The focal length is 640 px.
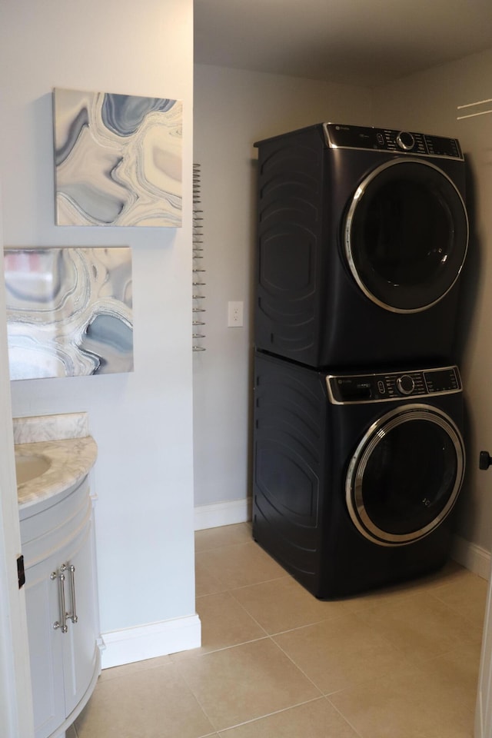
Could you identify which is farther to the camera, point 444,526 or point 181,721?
point 444,526

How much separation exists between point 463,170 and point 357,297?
0.74m

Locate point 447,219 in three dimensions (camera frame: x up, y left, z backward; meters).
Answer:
(0.61, -0.82, -2.59)

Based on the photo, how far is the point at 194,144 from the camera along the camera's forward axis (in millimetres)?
3037

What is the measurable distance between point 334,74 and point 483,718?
9.14 feet

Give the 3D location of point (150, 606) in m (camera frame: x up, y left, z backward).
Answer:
(-0.86, 0.35, -2.31)

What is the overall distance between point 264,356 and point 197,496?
866mm

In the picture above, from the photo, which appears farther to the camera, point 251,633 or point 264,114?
point 264,114

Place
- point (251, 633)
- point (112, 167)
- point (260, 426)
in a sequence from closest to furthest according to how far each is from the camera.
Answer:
point (112, 167)
point (251, 633)
point (260, 426)

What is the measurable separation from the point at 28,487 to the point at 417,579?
6.24 feet

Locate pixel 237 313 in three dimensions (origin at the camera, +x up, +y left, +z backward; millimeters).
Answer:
(285, 41, -3258)

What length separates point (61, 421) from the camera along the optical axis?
6.80ft

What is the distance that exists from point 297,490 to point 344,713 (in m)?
0.92

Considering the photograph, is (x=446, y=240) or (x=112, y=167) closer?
(x=112, y=167)

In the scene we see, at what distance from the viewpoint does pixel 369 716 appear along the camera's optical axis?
2023 mm

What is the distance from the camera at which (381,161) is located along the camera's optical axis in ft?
7.95

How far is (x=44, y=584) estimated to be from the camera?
171 centimetres

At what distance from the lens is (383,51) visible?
279cm

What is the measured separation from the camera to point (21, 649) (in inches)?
42.6

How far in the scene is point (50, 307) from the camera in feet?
6.40

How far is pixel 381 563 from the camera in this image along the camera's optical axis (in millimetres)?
2689

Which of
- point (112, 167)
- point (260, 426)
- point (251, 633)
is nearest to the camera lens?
point (112, 167)

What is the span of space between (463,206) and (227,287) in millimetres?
1190
